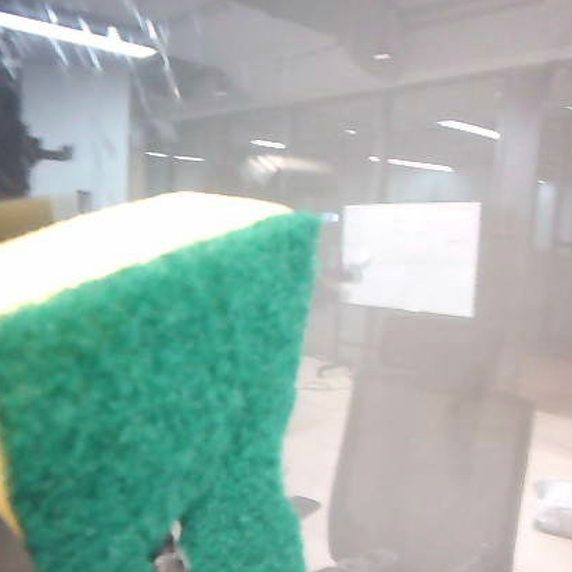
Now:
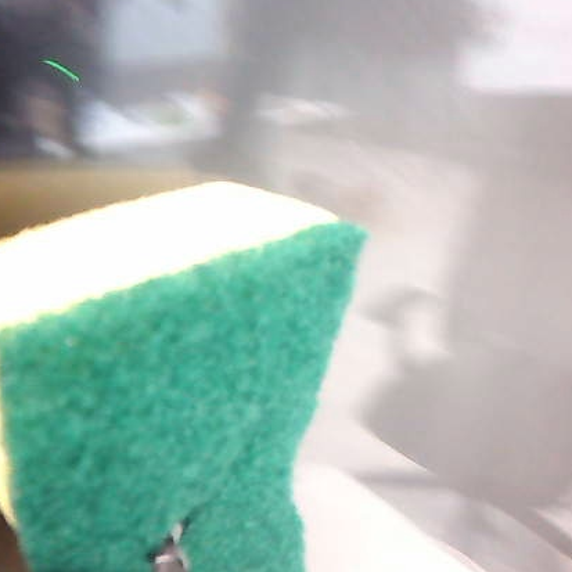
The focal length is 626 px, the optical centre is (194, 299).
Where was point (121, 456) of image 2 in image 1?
moved
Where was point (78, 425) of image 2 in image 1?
moved
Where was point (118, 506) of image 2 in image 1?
moved
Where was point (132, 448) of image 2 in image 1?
moved
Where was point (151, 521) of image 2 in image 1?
moved
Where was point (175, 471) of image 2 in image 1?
moved
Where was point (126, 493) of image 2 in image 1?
moved
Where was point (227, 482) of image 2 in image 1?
moved
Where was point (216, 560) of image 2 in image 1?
moved
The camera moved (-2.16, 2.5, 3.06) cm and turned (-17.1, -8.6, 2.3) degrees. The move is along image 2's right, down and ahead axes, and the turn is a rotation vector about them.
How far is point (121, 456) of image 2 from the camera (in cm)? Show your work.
Same point in image 1: it moved, so can't triangulate
Depth ≈ 7.7 cm
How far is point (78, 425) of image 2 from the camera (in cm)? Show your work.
Same point in image 1: it moved, so can't triangulate
Depth ≈ 7.2 cm
